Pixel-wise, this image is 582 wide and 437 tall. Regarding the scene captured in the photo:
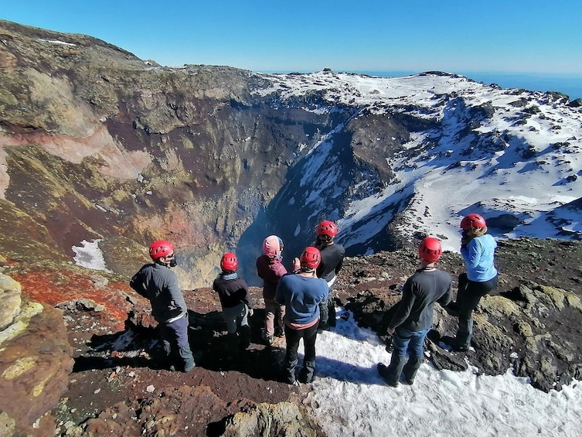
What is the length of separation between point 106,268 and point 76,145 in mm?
30885

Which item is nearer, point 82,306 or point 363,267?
point 82,306

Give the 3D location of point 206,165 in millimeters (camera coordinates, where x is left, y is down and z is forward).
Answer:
(20228, -12792, 74821)

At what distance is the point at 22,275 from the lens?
34.3 feet

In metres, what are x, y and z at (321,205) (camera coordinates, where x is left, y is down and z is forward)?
(-6.68, -2.83, 67.65)

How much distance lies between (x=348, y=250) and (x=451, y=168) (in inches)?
1052

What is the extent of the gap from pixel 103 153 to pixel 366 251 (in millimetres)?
50311

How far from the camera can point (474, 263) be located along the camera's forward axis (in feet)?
21.4

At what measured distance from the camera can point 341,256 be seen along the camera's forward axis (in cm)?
742

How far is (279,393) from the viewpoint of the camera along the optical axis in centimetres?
647

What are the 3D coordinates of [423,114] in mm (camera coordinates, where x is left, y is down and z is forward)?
(-31974, -25043, 76030)

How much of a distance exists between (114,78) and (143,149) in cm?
1514

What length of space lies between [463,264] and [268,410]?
14.8 m

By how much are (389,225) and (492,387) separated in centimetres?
3722

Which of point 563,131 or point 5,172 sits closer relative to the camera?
point 5,172

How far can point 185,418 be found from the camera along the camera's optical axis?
5.60 metres

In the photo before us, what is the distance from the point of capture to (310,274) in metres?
5.58

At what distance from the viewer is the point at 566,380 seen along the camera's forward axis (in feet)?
22.6

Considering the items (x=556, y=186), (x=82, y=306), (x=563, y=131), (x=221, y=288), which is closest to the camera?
(x=221, y=288)

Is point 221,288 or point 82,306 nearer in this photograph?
point 221,288

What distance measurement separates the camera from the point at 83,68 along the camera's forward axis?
5874 cm

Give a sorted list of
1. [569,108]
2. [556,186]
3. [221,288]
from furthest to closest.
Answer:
[569,108], [556,186], [221,288]

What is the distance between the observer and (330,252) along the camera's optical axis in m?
7.27
